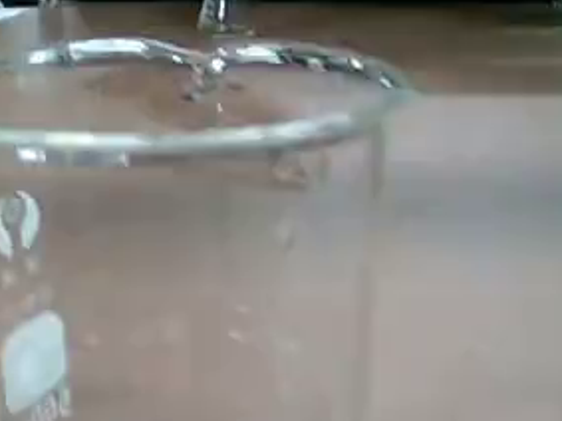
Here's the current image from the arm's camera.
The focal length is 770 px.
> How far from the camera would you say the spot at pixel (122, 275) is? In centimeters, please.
About 17.7 cm from the camera.
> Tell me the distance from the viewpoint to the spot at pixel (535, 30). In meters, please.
Around 1.218 m.
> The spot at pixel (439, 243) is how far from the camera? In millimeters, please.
The depth is 385 mm.
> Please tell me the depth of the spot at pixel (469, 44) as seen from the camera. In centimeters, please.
104.7 cm from the camera.
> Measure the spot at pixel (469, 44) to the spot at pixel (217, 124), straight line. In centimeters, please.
It comes to 88.4 cm.
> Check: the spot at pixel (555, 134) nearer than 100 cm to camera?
Yes
